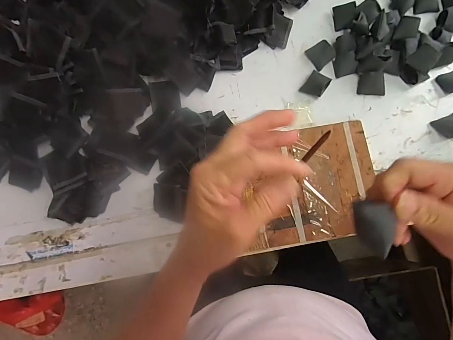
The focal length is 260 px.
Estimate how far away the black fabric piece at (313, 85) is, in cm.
44.7
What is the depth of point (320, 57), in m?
0.452
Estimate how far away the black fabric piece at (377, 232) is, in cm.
18.4
